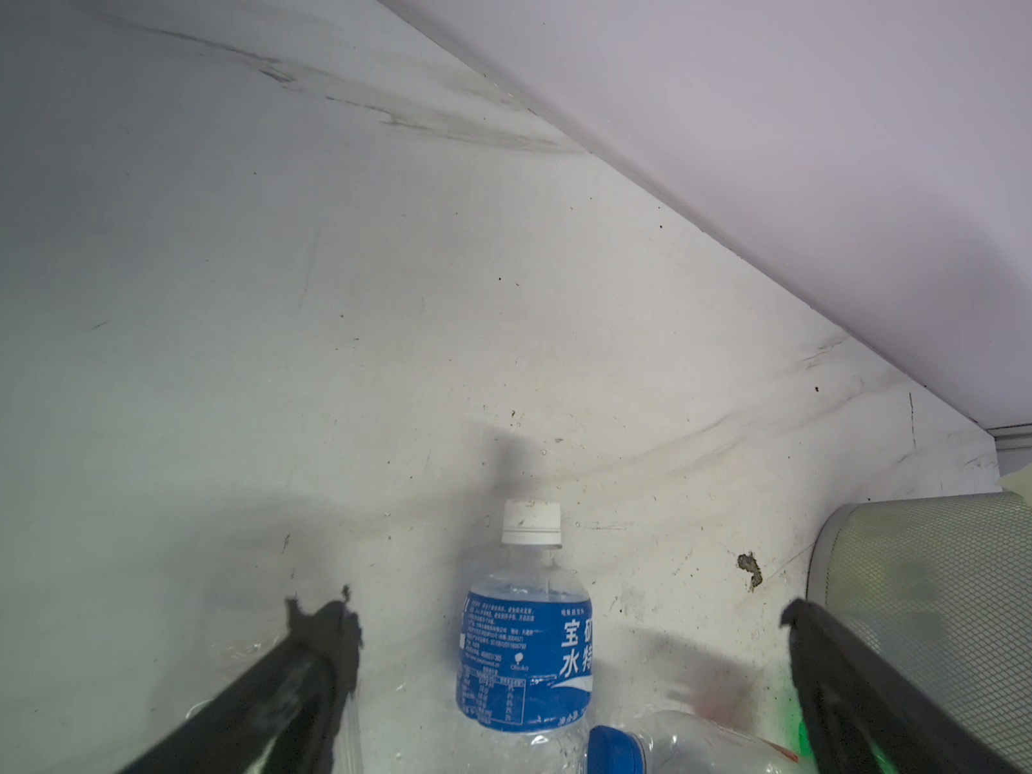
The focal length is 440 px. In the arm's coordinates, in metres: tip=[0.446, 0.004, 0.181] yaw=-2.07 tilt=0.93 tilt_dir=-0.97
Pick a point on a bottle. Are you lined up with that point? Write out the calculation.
Bottle: at (524, 638)
Where the gripper would land if lowered straight down: (418, 576)
Error right in the image ≈ 0.034 m
Error up in the image ≈ -0.021 m
Image right, in the arm's axes = (cos(yaw), sin(yaw)) = (cos(-2.07), sin(-2.07)) = (-0.479, -0.878)
Image up, in the arm's axes = (-sin(yaw), cos(yaw)) = (0.878, -0.479)
Move = error right × image right + error up × image up = 0.034 × (-0.479, -0.878) + (-0.021) × (0.878, -0.479) = (-0.035, -0.020) m
Target = tip + move = (0.446, 0.004) + (-0.035, -0.020) = (0.411, -0.016) m
Length of the move = √((-0.035)² + (-0.020)²) = 0.040 m
Lined up (within 0.02 m)? 0.040 ≥ 0.02, so no
